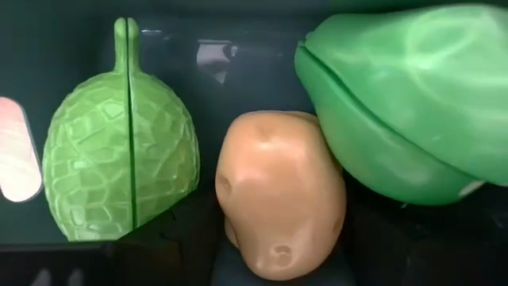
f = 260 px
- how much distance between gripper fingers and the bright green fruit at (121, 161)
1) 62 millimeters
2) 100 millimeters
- 1)
